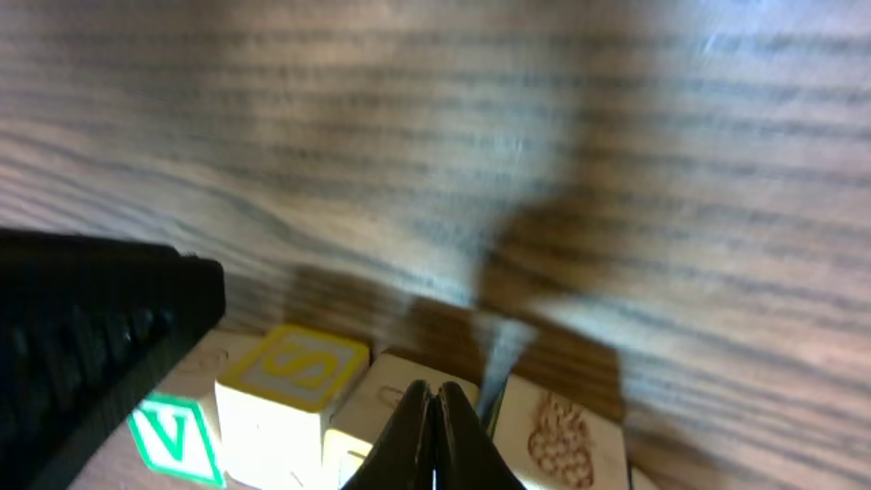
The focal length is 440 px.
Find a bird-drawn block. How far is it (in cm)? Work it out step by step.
Position in the image: (282, 388)
Edge pixels: (218, 380), (327, 423)
Span in the image = sqrt((327 - 218)**2 + (423 - 380)**2) = 117 px
Real span ~ 2.9 cm
Distance = focal length * real span / span in the image = 440 * 2.9 / 117 = 10.9 cm
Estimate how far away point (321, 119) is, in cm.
10.5
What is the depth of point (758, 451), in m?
0.100
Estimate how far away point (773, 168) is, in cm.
8.0
